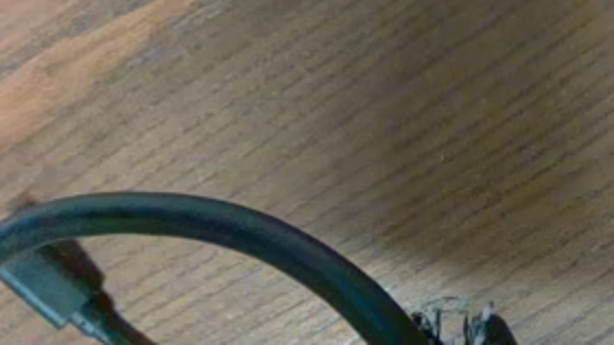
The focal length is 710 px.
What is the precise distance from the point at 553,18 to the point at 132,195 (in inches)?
4.10

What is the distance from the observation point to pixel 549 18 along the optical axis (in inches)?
5.89

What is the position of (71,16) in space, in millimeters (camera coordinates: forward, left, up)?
(187, 57, 39)

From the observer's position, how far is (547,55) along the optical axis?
5.89 inches

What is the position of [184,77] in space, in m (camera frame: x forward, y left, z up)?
(0.177, 0.028, 0.023)

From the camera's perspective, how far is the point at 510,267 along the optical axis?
0.497ft

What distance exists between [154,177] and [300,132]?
3.8 cm

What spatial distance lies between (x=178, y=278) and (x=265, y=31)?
6.2cm

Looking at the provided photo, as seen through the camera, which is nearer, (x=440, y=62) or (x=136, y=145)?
(x=440, y=62)

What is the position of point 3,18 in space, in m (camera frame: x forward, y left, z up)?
(0.193, 0.075, 0.040)

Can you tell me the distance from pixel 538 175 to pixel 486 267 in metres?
0.023

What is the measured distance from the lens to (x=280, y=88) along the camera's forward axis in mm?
169

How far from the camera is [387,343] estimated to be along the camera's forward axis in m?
0.088

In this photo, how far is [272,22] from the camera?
0.171 meters

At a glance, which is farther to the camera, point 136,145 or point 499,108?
point 136,145

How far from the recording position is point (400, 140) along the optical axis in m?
0.160

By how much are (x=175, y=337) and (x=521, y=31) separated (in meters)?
0.107

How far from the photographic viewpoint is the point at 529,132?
151 mm

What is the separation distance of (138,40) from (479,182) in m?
0.090

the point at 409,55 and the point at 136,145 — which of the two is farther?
the point at 136,145

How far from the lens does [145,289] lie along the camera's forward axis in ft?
0.586
